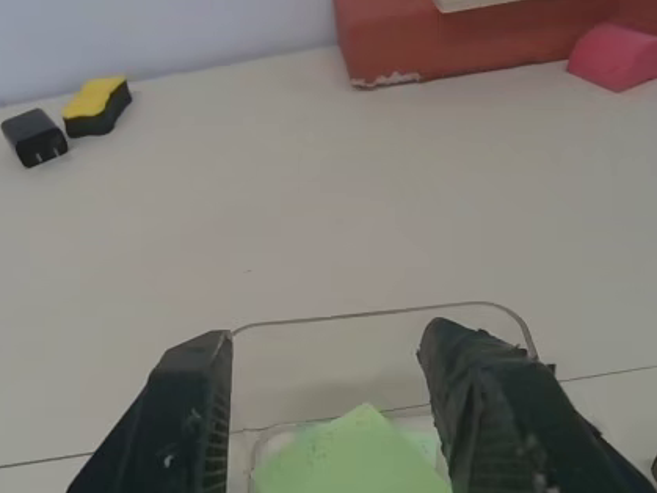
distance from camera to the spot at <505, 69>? Approximately 19.6 inches.
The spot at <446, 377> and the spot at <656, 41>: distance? Around 17.4 inches.
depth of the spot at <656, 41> Looks like 17.6 inches.
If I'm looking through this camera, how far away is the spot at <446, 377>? The depth is 3.5 inches.
